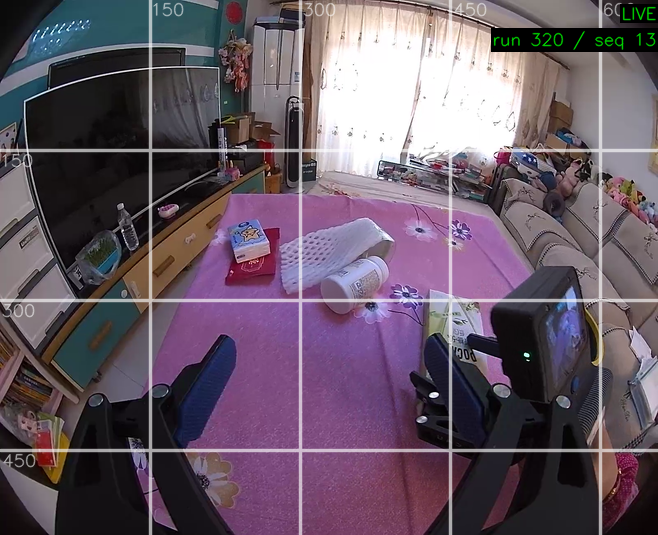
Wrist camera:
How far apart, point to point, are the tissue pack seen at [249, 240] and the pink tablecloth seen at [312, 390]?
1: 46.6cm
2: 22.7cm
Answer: 2
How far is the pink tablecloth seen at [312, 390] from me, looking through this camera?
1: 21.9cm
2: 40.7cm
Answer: 1
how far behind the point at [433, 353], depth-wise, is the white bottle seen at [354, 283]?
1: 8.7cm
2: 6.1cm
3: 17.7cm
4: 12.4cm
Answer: 3
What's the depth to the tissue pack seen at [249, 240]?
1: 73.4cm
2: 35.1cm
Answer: 2
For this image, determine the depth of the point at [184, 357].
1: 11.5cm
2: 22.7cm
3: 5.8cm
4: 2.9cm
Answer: 2
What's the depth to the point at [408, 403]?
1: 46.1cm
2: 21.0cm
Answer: 2
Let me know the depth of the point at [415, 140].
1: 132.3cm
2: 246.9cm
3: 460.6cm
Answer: 2
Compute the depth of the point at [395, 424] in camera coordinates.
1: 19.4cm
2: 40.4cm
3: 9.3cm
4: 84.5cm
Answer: 1
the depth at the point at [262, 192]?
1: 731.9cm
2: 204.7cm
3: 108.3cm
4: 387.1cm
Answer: 2
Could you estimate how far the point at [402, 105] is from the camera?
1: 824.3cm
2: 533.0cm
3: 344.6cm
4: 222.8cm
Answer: 4
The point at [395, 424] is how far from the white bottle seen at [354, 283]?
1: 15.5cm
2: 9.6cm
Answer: 1
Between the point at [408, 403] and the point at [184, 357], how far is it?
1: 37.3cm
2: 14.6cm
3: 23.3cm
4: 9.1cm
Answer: 3
